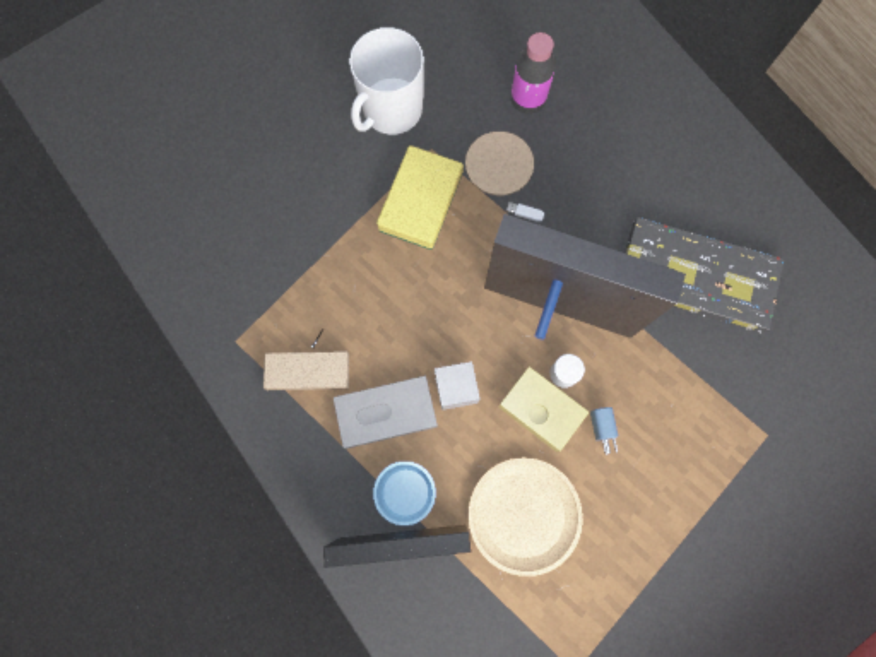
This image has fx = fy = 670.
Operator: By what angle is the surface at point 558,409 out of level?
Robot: 0 deg
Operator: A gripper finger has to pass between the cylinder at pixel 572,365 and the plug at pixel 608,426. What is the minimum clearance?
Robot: 38 mm
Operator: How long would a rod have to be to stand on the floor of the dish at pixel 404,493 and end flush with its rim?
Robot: 28 mm
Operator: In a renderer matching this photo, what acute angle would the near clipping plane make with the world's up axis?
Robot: 77 deg
